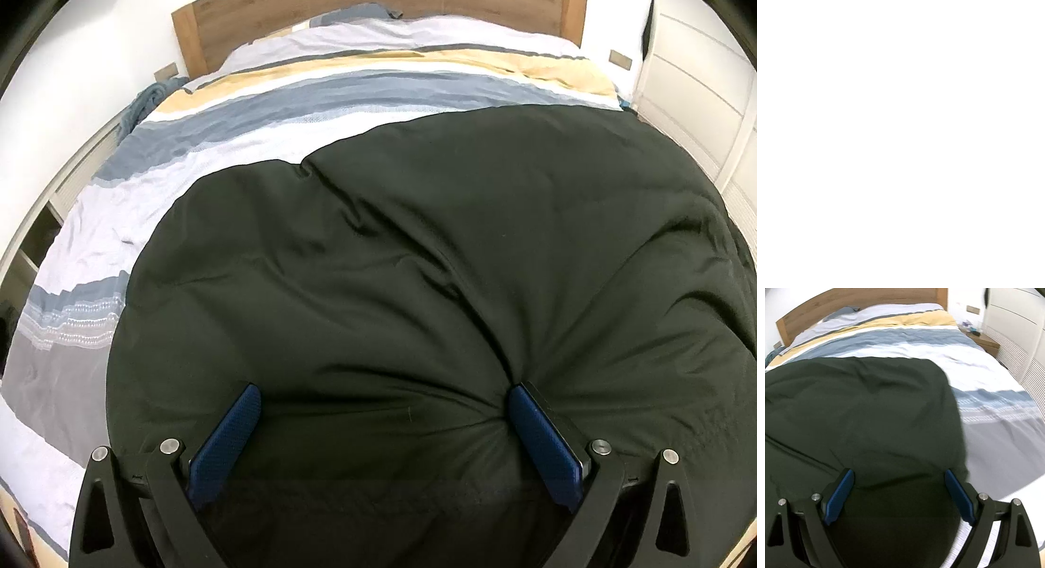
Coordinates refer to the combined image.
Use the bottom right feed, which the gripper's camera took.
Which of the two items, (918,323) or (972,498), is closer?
(972,498)

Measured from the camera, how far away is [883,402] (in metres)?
0.171

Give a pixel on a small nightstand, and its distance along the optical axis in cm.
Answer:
(983,341), 84.5 cm

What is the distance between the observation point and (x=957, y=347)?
0.450 m

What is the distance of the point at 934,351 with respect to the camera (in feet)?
1.365

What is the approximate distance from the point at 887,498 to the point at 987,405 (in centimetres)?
28.1

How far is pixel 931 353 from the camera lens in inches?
16.20

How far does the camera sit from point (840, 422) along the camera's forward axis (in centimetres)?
15.2

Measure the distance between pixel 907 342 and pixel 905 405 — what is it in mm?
455

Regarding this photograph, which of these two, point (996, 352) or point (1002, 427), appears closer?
point (1002, 427)

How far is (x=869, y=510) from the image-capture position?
0.332 feet

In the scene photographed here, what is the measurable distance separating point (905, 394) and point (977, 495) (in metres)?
0.152

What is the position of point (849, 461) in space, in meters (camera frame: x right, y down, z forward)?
(-0.059, 0.036, 0.129)

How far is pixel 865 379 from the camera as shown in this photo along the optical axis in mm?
189

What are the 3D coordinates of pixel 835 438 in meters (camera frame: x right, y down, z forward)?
(-0.084, 0.012, 0.142)

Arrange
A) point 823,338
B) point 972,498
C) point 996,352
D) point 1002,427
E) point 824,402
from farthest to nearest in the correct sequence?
point 996,352 → point 823,338 → point 1002,427 → point 824,402 → point 972,498

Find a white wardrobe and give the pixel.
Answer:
(1030, 341)

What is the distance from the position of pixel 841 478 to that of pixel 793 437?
0.114 metres

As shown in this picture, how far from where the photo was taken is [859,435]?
0.145 metres
